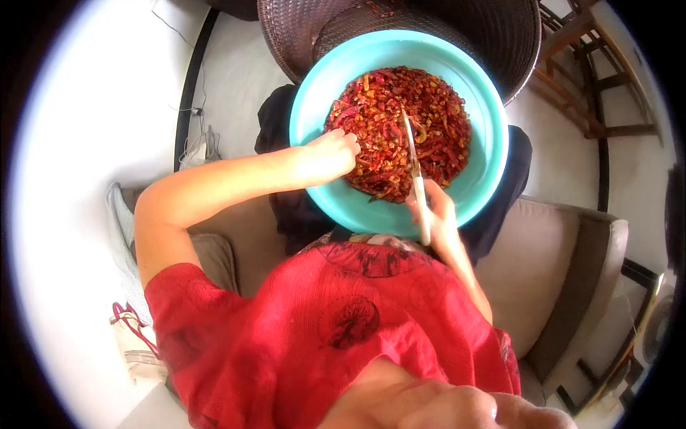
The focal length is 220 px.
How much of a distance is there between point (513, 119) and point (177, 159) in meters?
1.586

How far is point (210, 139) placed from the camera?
0.862m

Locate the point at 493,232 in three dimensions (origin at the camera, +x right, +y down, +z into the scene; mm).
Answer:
(307, 30, 389)

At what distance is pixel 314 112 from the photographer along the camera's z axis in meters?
0.338

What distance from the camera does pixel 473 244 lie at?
40.1 centimetres

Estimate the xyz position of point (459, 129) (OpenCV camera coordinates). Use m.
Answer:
(0.219, -0.175, 0.366)

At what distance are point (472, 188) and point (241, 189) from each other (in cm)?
38.6

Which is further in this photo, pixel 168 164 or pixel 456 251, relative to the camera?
pixel 168 164

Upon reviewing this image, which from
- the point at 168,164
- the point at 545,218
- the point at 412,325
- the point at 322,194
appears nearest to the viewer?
the point at 412,325

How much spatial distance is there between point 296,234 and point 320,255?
0.589 ft

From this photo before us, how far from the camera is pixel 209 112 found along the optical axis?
0.871 metres

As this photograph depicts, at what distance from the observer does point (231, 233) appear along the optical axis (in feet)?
1.917

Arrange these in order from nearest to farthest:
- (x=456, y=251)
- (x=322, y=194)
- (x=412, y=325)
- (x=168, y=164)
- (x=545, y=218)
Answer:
(x=412, y=325) < (x=456, y=251) < (x=322, y=194) < (x=545, y=218) < (x=168, y=164)

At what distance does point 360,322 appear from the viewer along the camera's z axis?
23.3cm

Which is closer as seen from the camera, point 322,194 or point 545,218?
point 322,194

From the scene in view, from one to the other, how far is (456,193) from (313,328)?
1.160ft

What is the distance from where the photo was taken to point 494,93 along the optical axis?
0.247m

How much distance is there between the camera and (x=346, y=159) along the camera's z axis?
13.21 inches

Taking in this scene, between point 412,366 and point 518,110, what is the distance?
1.049 meters

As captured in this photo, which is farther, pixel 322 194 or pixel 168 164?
pixel 168 164

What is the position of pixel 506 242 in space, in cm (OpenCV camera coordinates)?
(40.5, 6.0, 45.5)

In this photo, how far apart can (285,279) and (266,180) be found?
0.128m

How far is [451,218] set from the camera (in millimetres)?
316
